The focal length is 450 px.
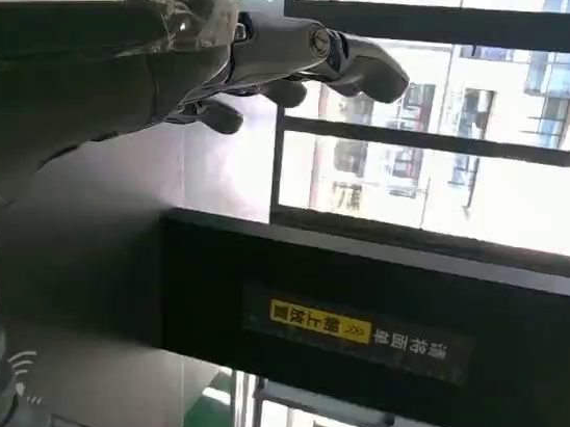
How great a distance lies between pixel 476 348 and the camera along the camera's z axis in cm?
35.8

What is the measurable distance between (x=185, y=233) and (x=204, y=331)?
0.332 ft

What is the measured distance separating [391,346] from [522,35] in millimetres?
1963

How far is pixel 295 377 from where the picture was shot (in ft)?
1.378

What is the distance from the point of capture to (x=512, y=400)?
358 mm

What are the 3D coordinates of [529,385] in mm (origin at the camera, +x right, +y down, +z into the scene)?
(199, 140, 350)

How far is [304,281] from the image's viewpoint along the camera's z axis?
1.302ft

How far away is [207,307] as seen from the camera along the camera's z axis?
43.5 cm

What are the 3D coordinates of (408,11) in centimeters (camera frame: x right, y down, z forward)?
(56.5, -92.3, 200.3)

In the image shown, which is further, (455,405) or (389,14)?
(389,14)

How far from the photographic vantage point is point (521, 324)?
1.121 ft

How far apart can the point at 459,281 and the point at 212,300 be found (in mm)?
226

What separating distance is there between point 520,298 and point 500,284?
0.019 meters

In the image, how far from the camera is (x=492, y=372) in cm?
35.8

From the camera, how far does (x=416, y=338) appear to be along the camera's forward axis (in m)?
0.374

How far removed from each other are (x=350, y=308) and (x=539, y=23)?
1.980m

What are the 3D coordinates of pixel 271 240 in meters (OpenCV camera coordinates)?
(-0.011, 0.024, 0.399)

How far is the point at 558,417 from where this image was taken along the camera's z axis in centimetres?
34.8

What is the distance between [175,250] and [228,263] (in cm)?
5.7

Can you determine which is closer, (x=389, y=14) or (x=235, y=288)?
(x=235, y=288)

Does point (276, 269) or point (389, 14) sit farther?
point (389, 14)
